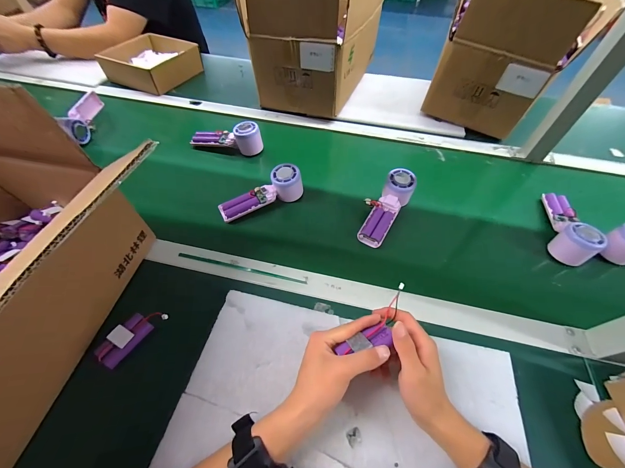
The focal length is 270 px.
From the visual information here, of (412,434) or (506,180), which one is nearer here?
(412,434)

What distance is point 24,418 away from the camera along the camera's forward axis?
29.6 cm

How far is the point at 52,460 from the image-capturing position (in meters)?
0.328

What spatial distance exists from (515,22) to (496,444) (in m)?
0.695

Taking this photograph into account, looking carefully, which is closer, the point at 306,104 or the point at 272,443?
the point at 272,443

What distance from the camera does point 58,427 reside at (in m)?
0.334

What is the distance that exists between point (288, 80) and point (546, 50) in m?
0.525

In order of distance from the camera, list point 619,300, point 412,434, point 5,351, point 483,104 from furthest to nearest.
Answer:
1. point 483,104
2. point 619,300
3. point 412,434
4. point 5,351

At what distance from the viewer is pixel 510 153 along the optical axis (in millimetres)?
640

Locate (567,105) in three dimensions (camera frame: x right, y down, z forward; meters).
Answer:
(0.498, -0.251, 0.533)

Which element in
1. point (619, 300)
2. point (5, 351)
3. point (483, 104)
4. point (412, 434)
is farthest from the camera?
point (483, 104)

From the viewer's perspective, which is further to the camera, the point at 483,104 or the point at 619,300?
the point at 483,104

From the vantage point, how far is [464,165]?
71.5cm

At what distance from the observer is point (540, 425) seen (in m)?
0.329

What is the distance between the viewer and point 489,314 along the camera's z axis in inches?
16.88

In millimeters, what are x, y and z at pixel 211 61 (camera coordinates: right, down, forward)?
(-343, -589, 929)

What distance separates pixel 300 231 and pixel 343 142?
1.204 ft

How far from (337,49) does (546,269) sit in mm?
598

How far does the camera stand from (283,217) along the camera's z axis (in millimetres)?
571

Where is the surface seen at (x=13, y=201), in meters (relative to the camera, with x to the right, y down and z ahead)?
(-0.514, -0.057, 0.470)

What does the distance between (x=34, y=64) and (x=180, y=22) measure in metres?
0.484

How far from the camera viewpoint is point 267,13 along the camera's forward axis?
0.580 metres

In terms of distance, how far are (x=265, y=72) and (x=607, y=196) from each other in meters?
0.838
